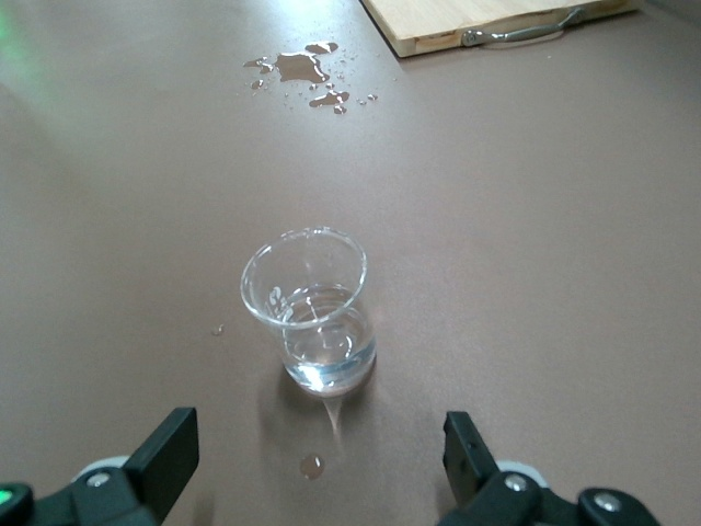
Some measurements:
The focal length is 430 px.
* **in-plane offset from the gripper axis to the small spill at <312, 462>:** left by 6 mm and down by 21 mm
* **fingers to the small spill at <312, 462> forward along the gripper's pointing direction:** 5 mm
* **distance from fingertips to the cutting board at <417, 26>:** 376 mm
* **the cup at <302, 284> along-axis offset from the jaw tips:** 58 mm
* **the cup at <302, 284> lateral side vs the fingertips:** left
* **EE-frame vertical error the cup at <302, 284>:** up by 44 mm
